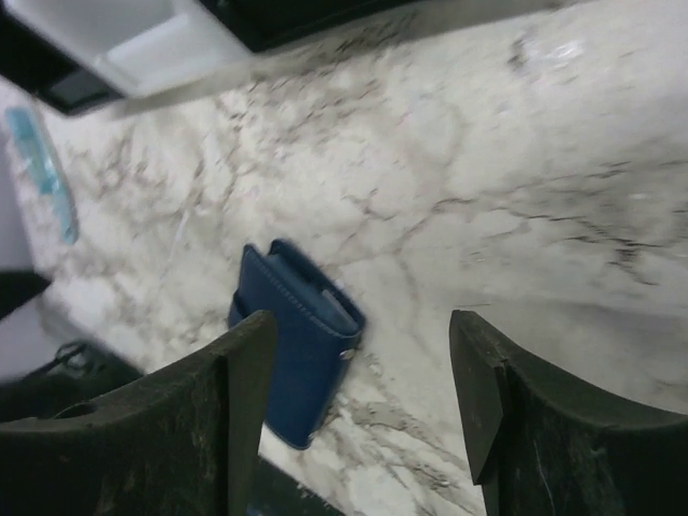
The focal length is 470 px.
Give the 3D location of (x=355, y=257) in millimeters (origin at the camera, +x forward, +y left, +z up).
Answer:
(222, -6, 0)

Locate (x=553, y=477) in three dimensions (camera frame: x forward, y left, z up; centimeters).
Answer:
(6.1, -2.9, -3.0)

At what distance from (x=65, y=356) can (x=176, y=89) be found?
0.418 meters

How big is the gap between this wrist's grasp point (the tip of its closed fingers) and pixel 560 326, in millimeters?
70

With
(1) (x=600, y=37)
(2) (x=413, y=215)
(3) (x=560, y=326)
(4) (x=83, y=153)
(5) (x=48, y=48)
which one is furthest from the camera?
(4) (x=83, y=153)

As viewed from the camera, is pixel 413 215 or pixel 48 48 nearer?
pixel 413 215

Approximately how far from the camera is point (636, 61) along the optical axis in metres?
0.122

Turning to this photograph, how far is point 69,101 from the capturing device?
342 mm

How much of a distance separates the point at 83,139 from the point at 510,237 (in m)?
0.411

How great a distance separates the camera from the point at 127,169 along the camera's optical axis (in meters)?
0.384

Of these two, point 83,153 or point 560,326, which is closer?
point 560,326

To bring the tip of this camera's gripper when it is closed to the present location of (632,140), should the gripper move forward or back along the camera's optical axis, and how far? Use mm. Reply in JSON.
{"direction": "back", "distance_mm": 22}

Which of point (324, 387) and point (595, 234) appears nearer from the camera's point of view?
point (595, 234)

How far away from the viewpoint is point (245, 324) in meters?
0.129

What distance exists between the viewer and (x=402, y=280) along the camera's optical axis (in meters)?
0.204

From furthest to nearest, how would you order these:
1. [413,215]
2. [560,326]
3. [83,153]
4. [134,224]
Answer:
[83,153], [134,224], [413,215], [560,326]

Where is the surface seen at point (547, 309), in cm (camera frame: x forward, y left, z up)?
(15.8, -7.2, -1.8)

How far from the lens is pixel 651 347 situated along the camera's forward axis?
136 millimetres

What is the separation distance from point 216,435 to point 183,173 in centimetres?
25.8

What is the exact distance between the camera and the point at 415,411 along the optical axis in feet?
0.715

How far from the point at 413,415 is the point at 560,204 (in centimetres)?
12.4

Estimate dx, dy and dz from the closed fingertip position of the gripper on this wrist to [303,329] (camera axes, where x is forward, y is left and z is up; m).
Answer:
(0.083, 0.026, -0.016)

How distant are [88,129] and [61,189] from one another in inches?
4.91

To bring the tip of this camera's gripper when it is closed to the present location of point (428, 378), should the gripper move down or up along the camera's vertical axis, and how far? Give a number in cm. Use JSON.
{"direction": "down", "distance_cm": 3.5}

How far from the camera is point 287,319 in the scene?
237mm

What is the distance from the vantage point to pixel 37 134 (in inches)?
20.42

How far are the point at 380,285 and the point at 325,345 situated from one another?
4.1cm
